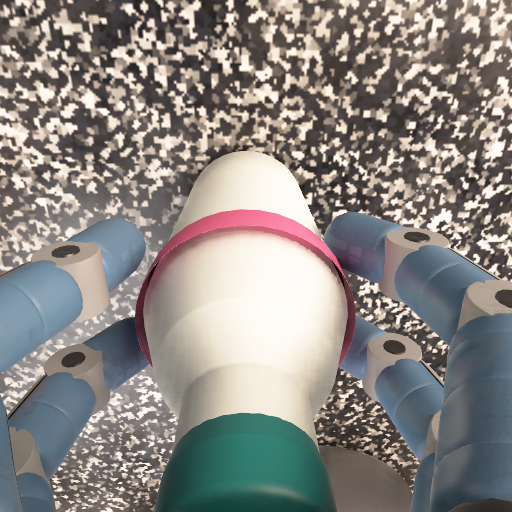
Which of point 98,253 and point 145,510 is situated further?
point 145,510

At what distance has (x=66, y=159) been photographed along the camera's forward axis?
0.665 feet

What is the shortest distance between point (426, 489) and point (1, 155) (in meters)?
0.224

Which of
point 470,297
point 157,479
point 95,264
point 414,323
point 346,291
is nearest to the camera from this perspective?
point 470,297

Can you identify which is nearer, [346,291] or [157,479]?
[346,291]

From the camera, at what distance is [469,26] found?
18.7 centimetres

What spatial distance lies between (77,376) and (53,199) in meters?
0.130

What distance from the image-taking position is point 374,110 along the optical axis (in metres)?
0.201

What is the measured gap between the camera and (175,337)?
89mm

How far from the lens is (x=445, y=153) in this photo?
212 mm

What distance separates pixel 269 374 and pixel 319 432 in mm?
247

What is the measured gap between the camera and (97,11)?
0.176 meters

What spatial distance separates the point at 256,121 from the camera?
200 mm

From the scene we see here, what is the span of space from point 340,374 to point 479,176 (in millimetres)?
151

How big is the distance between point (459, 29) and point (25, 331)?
215mm

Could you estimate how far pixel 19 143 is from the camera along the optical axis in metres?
0.198

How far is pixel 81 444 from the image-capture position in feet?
0.947

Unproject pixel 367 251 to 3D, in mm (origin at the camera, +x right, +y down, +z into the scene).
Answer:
(31, -1, 112)

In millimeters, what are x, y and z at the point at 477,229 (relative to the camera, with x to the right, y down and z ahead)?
(129, -15, 232)

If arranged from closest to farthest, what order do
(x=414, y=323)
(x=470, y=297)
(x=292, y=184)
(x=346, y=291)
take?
(x=470, y=297) → (x=346, y=291) → (x=292, y=184) → (x=414, y=323)

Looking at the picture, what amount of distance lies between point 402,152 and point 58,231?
7.48 inches

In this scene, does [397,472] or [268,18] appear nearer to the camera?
[268,18]

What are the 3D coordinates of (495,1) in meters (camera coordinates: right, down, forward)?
(0.110, -0.117, 0.183)
